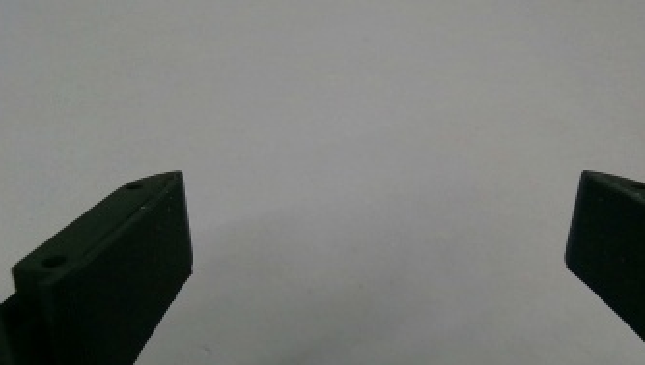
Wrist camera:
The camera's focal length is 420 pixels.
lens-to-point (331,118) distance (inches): 7
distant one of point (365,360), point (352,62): point (352,62)
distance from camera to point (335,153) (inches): 7
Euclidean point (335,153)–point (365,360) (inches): 3
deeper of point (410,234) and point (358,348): point (410,234)
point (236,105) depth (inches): 7
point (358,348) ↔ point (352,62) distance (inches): 5
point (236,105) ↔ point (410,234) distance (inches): 4
